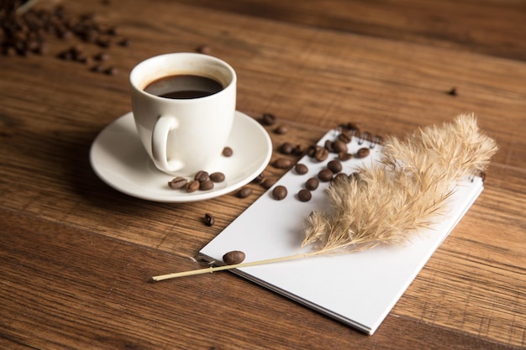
The z-distance from the camera to the dried pampas grass plume near (391, 193) is 59.3 cm.
The estimated width of the white coffee cup near (183, 117) is 6.8 cm.
Measured from the camera, the plant stem near (230, 267) is 58.6 cm away.
The object referred to as the black coffee in cup near (183, 86) is roughly 5.4 cm long.
The width of the notebook near (334, 274) is 14.2 cm.
Physically, the white saucer near (154, 183) is about 12.4 cm in length.
